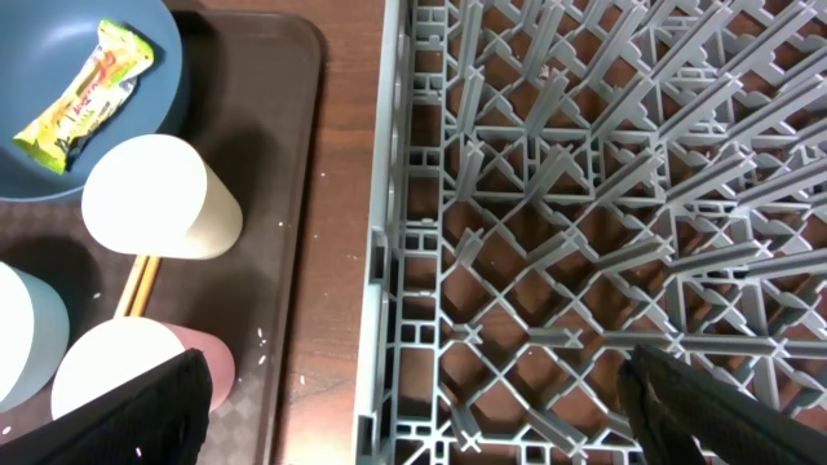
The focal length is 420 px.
Operator: Would pulling the white cup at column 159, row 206 to the right bring it closer to the centre of the photo?
Robot: yes
Operator: Coming at the white cup from the side nearest the gripper: is that from the left or right in the image?
Robot: right
